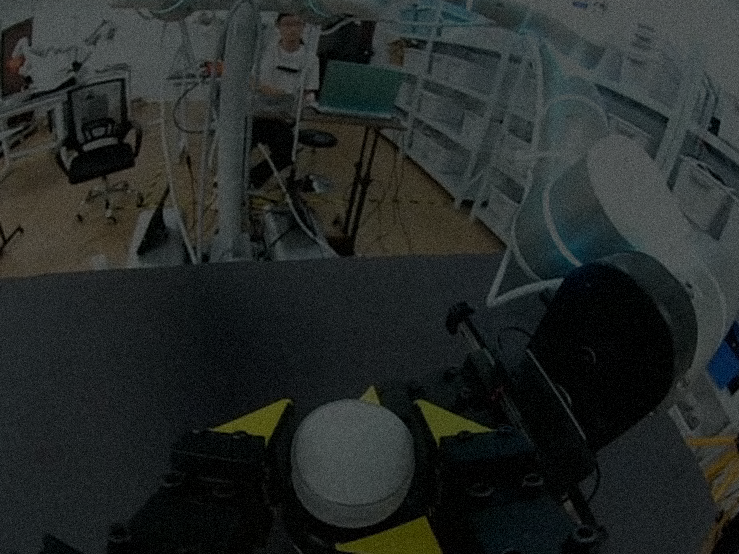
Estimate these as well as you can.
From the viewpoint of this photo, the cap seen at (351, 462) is 0.081 meters away.
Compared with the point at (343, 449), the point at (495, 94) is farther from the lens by 2.031 meters.
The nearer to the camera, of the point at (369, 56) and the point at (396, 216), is the point at (396, 216).
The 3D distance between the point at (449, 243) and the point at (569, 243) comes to 1.866 meters.
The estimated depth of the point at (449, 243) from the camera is 2.087 meters.
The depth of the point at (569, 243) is 0.259 meters.
